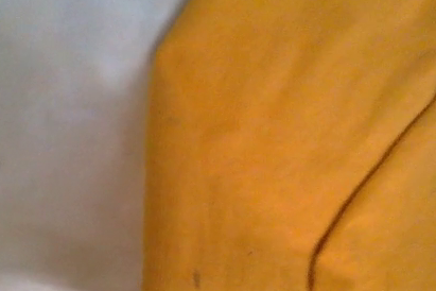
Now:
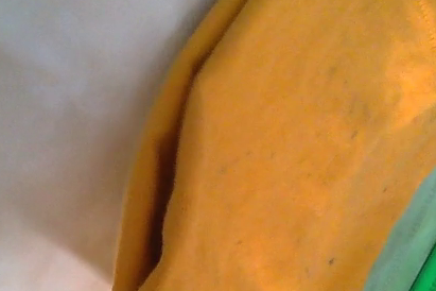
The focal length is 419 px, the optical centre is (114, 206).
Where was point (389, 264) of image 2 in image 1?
out of view
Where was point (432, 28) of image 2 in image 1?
out of view
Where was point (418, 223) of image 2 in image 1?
out of view
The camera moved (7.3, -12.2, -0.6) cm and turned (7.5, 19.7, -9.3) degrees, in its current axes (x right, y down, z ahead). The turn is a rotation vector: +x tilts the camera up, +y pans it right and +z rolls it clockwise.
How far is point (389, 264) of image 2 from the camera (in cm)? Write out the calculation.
Same point in image 1: out of view, so can't triangulate
Depth by eye: about 39.0 cm
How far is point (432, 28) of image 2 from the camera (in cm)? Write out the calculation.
Same point in image 1: out of view, so can't triangulate
Depth by eye: about 19.0 cm
